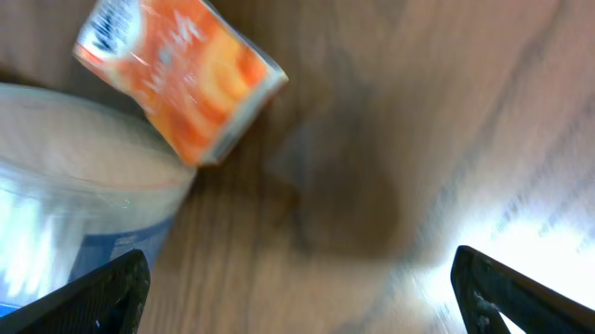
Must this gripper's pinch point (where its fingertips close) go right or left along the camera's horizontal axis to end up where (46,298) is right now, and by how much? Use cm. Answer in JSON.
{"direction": "left", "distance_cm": 5.4}

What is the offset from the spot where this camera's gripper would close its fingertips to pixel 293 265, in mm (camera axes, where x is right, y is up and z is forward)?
(0, -12, 45)

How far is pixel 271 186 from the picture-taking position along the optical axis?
13.9 centimetres

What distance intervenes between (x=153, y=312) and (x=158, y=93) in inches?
4.68

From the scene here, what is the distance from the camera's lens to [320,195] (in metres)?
0.13

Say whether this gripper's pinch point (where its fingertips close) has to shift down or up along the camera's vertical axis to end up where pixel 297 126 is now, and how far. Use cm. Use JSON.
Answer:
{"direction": "up", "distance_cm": 5.2}

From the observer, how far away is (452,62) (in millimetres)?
116

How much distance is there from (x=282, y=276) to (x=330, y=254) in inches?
1.02

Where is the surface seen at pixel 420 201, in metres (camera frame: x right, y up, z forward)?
(0.052, -0.015, 0.124)

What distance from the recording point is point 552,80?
0.11 meters

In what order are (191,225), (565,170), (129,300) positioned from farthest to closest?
(191,225)
(565,170)
(129,300)

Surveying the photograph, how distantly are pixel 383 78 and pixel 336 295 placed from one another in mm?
97

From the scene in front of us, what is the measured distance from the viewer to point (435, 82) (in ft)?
0.39

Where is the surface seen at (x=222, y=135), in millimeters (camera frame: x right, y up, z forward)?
(-27, 11, 115)

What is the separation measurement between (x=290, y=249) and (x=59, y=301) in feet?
0.30

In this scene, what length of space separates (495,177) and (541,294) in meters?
0.06

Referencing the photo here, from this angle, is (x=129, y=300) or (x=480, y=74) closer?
(x=129, y=300)

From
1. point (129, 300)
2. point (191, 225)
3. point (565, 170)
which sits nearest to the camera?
point (129, 300)

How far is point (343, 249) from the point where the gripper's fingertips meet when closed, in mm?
44

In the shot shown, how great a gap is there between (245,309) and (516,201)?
0.13m

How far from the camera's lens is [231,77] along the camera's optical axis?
108mm

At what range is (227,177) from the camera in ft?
0.47

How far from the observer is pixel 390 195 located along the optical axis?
12.6cm

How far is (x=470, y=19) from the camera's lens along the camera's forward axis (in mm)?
113

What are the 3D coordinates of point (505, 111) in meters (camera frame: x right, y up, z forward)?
(0.080, 0.021, 0.113)

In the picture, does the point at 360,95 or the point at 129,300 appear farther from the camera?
the point at 360,95

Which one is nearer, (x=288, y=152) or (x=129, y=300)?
(x=129, y=300)
